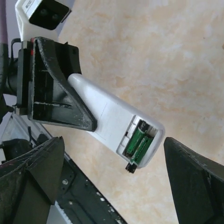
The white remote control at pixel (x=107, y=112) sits 7.4 cm from the gripper's fingertips.
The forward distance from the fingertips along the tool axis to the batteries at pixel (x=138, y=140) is 3.2 cm.
